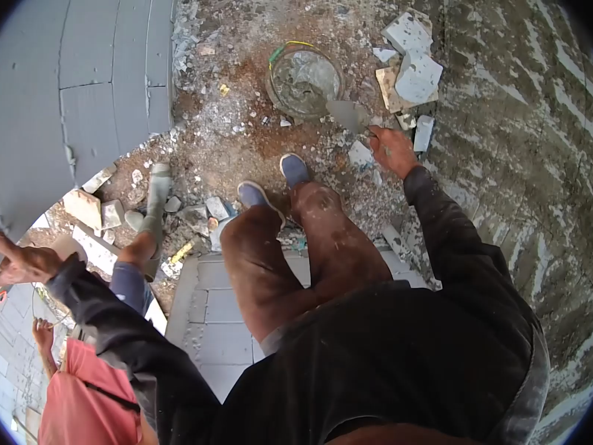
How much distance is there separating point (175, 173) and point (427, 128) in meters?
1.215

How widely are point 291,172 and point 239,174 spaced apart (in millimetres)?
240

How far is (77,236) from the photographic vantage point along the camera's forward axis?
0.863m

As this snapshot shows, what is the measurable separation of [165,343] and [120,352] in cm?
8.3

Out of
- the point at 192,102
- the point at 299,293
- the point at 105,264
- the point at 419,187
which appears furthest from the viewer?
the point at 105,264

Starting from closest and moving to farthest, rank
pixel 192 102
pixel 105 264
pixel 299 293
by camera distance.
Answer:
pixel 299 293, pixel 192 102, pixel 105 264

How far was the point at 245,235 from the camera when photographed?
1.868 ft

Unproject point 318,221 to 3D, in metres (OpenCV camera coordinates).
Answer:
(0.054, -0.003, 0.562)

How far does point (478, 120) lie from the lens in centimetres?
68.0

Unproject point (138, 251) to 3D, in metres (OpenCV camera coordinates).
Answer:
(-0.481, 0.088, 0.568)

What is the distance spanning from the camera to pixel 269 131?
913 millimetres

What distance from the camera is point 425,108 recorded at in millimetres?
936

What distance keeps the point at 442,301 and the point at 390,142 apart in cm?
34.1

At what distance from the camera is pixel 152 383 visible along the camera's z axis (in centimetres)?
20.8

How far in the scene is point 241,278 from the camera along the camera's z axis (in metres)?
0.517

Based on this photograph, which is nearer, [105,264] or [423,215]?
[423,215]

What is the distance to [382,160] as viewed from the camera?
0.453 meters

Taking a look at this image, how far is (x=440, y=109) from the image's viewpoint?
0.894m

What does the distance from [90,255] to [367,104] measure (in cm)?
177.0

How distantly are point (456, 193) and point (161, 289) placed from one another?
179.9 centimetres

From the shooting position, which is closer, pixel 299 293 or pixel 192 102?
pixel 299 293

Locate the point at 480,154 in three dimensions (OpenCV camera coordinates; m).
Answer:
(0.797, -0.295, 0.708)

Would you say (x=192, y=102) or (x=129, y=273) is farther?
(x=192, y=102)
